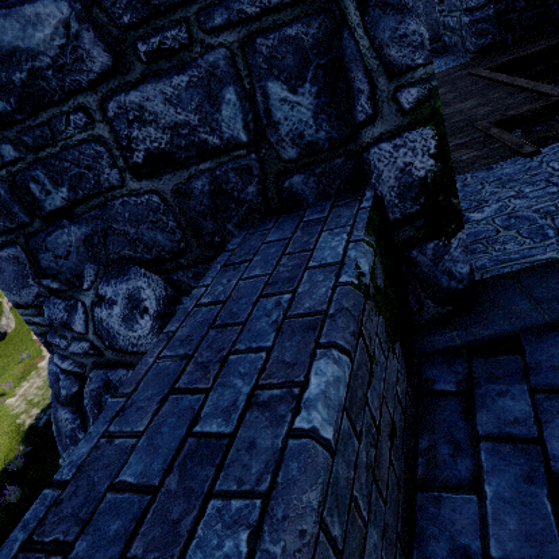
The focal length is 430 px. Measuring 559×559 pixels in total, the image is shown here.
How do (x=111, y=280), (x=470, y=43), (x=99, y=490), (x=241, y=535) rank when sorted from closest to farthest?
1. (x=241, y=535)
2. (x=99, y=490)
3. (x=111, y=280)
4. (x=470, y=43)

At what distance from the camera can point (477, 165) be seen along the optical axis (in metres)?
4.68

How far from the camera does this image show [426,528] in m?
1.98

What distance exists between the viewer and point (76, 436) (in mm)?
3450

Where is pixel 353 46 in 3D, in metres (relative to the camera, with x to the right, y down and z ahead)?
(0.39, -1.24, 2.21)

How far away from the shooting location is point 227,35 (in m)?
2.34

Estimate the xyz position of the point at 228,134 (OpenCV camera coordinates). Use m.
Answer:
(-0.32, -0.91, 2.63)

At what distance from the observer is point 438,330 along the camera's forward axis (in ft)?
9.46

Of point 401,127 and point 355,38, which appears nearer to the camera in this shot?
point 355,38

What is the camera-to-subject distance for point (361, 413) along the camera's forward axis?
5.33 ft

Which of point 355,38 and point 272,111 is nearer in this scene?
point 355,38

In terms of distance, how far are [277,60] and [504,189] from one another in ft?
9.03

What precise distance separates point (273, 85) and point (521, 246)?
220cm

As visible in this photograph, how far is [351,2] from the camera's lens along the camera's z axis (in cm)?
207

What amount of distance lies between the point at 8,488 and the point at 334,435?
1995 centimetres

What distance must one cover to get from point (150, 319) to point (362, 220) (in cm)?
168

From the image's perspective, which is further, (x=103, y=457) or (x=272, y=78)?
(x=272, y=78)

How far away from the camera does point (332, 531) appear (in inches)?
49.1

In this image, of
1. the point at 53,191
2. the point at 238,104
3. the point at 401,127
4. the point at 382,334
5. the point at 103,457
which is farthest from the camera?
the point at 53,191

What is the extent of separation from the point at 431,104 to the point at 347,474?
6.31 ft

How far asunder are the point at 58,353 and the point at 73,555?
250 cm

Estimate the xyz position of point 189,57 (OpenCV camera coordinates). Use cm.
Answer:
(-52, -129, 241)

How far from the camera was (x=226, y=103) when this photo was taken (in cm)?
253
